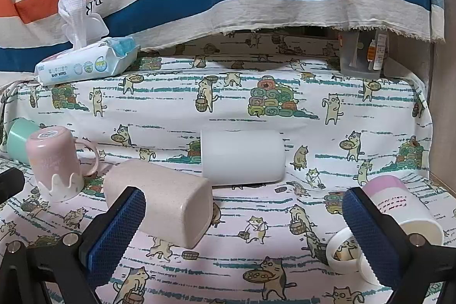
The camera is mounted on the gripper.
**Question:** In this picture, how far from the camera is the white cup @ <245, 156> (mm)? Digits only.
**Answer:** 301

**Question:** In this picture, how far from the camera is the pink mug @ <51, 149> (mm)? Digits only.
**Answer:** 236

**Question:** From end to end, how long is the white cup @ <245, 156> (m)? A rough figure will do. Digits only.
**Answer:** 0.11

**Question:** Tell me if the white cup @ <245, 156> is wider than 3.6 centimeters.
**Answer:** yep

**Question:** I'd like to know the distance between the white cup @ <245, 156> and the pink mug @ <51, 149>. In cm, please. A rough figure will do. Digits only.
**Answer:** 26

